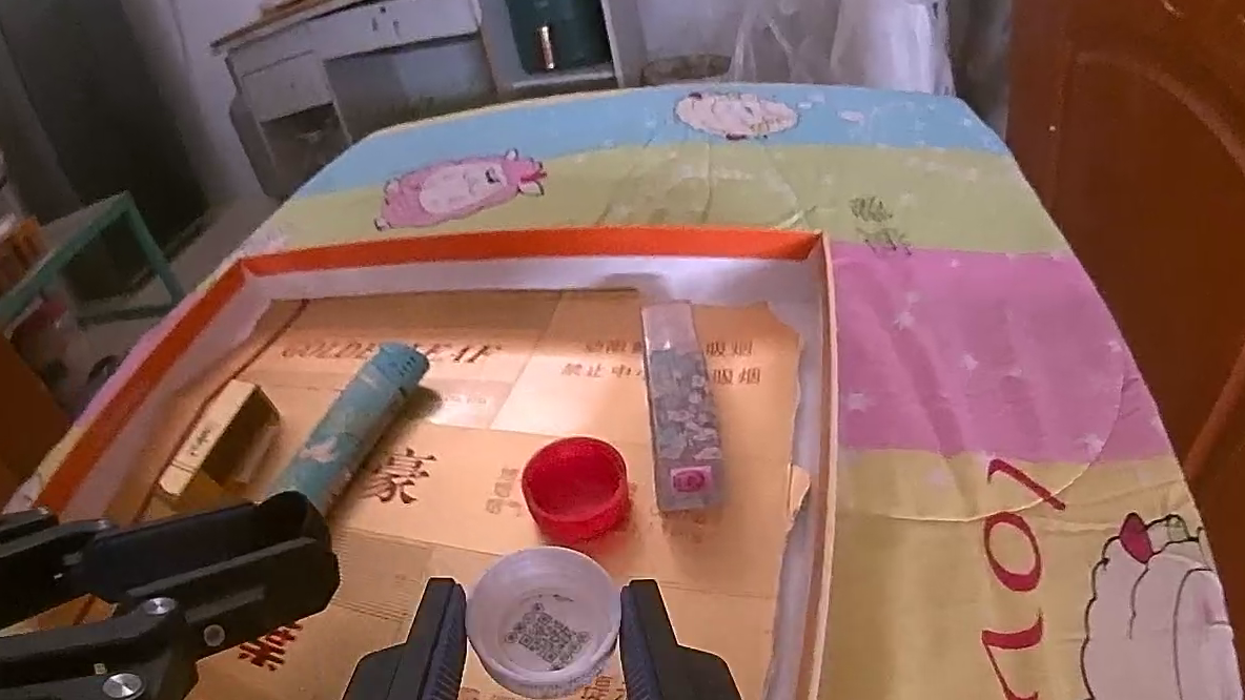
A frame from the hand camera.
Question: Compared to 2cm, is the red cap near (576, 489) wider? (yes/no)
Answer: yes

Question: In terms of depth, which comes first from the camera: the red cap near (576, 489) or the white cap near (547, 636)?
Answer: the white cap

